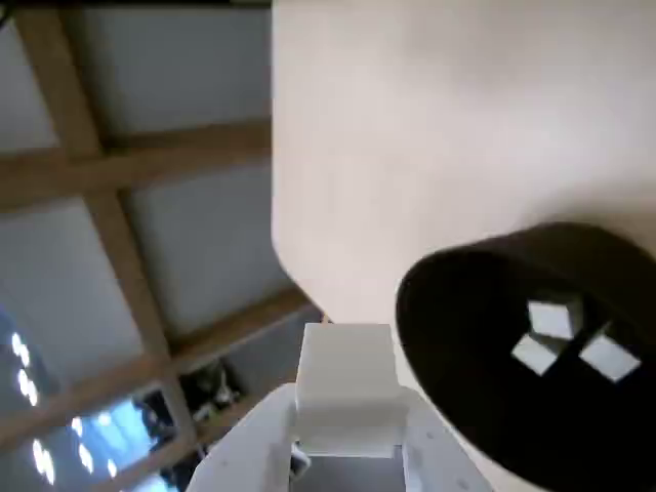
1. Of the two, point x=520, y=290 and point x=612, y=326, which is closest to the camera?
Point x=612, y=326
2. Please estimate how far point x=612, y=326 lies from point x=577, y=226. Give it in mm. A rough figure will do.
Around 59 millimetres
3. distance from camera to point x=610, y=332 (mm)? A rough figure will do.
Around 191 millimetres
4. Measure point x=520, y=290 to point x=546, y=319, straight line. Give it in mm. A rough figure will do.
Around 28 millimetres
